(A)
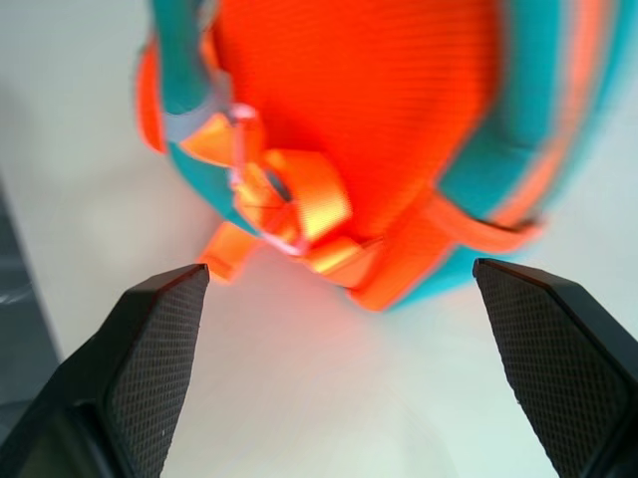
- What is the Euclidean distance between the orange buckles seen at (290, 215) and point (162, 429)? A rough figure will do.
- approximately 0.09 meters
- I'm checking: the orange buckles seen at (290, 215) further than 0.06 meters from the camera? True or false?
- true
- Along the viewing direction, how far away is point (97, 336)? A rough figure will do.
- approximately 0.06 meters
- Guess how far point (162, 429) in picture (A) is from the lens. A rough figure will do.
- approximately 0.07 meters
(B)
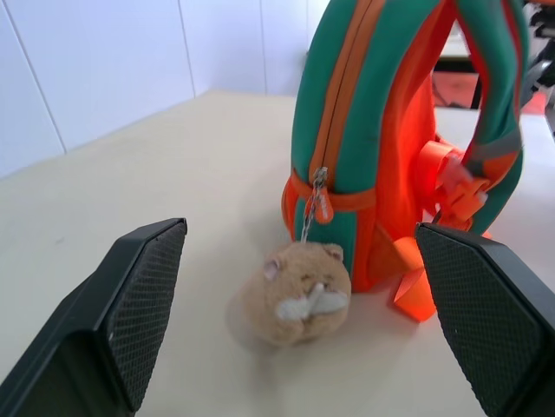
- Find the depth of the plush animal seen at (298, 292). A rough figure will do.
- approximately 0.20 meters
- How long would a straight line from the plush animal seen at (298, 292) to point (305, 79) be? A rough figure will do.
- approximately 0.12 meters
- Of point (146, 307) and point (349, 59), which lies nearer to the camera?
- point (146, 307)
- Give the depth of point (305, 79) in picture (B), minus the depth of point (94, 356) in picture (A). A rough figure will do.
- 0.14 meters
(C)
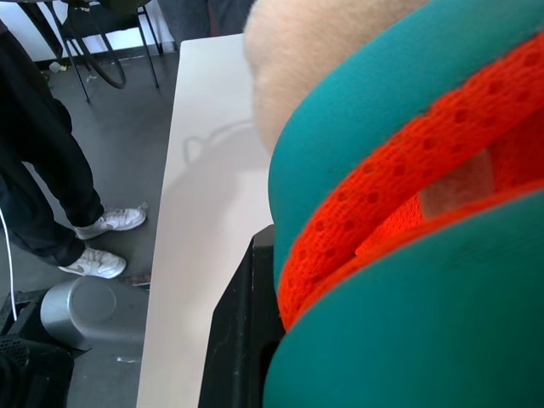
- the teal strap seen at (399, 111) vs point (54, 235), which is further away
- point (54, 235)
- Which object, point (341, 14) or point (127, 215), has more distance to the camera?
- point (127, 215)
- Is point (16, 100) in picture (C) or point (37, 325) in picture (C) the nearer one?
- point (37, 325) in picture (C)
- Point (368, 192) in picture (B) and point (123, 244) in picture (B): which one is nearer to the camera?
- point (123, 244) in picture (B)
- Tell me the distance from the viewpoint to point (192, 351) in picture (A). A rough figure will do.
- approximately 0.09 meters
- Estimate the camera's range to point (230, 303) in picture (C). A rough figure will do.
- approximately 0.07 meters
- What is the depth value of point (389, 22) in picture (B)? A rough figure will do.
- approximately 0.17 meters
